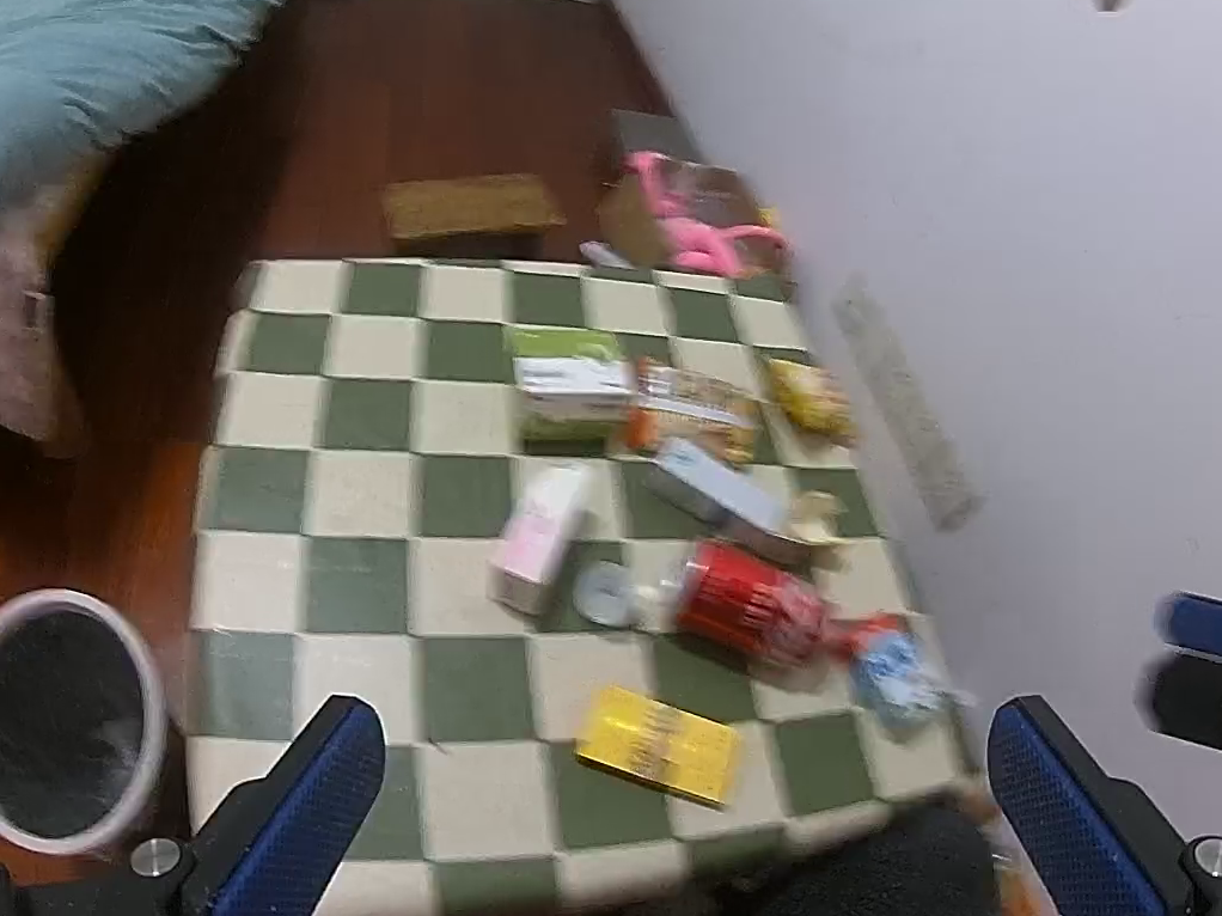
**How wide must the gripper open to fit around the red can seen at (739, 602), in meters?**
0.063 m

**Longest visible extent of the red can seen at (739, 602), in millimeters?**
109 mm

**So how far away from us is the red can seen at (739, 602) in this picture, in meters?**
0.495 m

